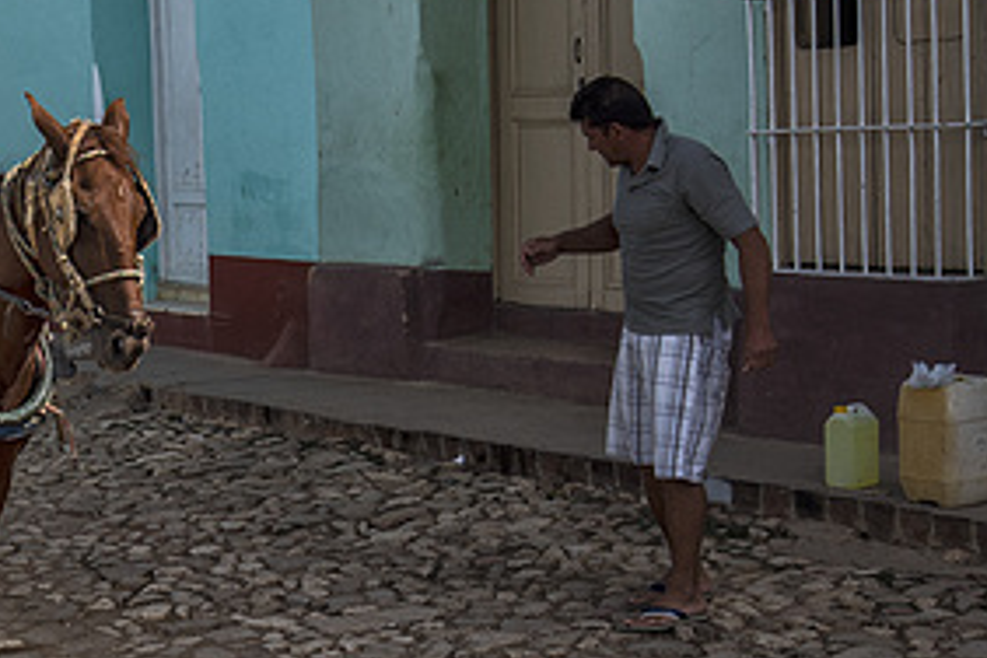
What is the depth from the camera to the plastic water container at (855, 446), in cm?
621.5
